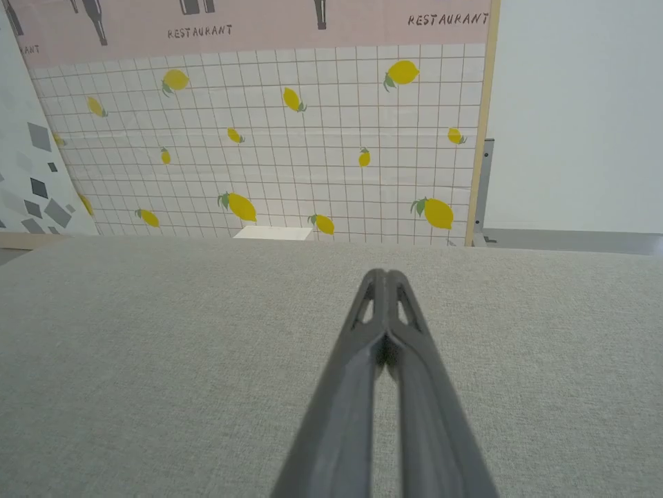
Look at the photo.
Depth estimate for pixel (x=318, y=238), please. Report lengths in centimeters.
106.2 centimeters
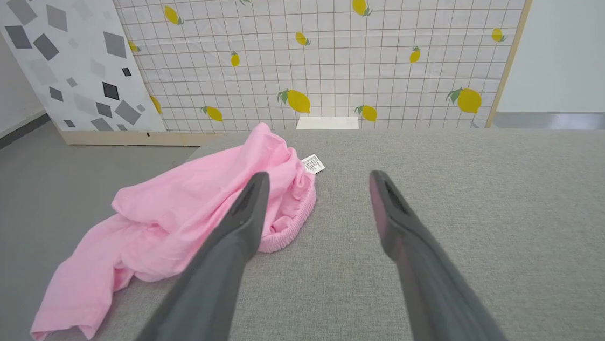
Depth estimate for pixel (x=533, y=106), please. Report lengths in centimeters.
100.7 centimeters
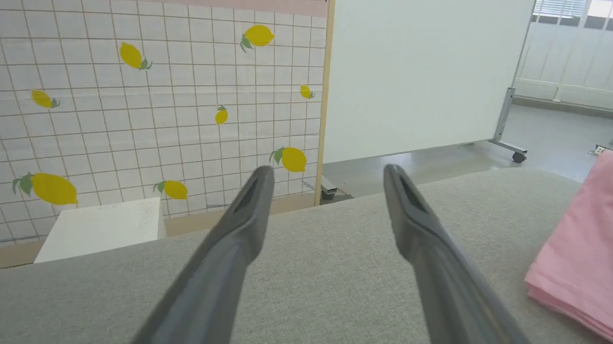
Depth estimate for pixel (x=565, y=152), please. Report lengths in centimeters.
161.5 centimeters
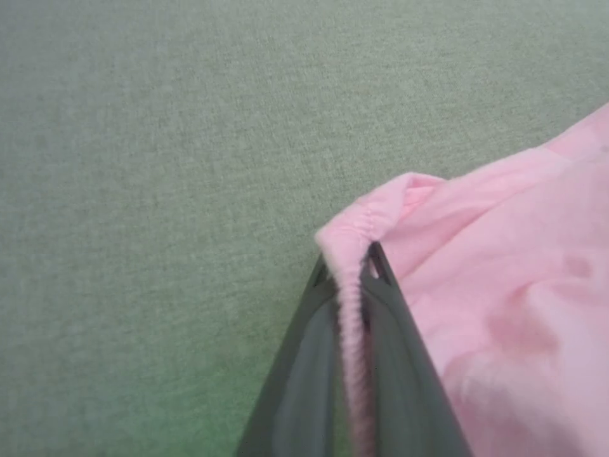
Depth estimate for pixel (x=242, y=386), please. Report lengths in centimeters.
10.2 centimeters
